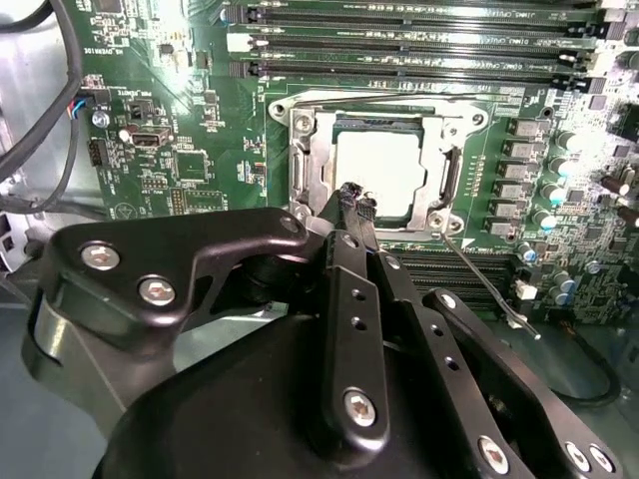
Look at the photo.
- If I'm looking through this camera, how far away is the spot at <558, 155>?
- around 8 inches
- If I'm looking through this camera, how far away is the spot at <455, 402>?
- around 3 inches
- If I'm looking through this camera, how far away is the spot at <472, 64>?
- around 7 inches
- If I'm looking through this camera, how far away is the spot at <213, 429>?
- around 2 inches
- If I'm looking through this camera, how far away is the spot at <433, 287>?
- around 9 inches
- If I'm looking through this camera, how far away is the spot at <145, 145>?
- around 7 inches
